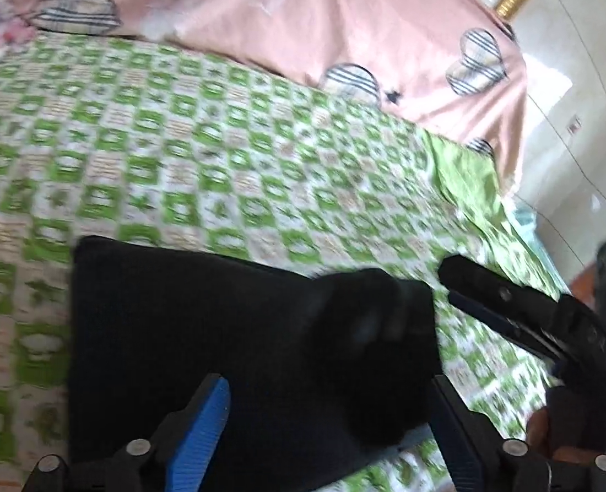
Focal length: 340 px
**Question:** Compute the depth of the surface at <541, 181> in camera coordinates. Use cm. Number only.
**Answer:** 139.9

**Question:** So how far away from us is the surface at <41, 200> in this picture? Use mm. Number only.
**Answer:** 229

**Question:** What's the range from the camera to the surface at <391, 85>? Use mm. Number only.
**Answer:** 671

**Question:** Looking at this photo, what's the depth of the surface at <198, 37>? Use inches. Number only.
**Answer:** 18.0

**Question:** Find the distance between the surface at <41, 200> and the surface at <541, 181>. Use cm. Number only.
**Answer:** 186.4

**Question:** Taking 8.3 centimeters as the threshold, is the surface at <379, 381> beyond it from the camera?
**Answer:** yes

